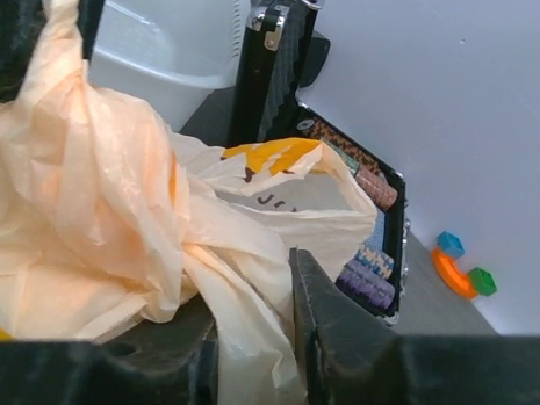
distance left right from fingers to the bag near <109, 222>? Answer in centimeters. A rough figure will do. left: 3
